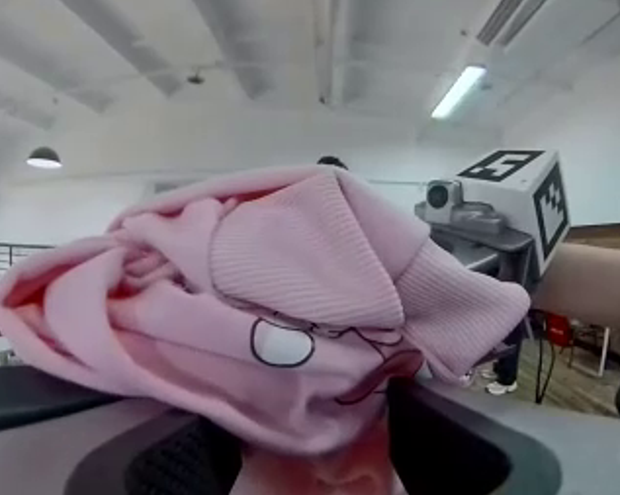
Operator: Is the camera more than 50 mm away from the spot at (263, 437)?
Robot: yep
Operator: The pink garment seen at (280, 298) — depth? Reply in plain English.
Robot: 91 mm.
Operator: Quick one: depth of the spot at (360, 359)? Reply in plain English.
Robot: Somewhere near 95 mm.
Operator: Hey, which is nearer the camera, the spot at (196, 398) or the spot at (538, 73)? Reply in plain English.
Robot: Going with the spot at (196, 398).
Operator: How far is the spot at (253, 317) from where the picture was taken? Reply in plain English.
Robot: Maybe 87 mm.
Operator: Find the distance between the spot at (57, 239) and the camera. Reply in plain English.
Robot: Estimated at 4798 mm.
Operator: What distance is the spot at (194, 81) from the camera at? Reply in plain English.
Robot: Approximately 3018 mm.
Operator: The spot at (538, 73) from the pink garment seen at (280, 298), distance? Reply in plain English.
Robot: Close to 4021 mm.
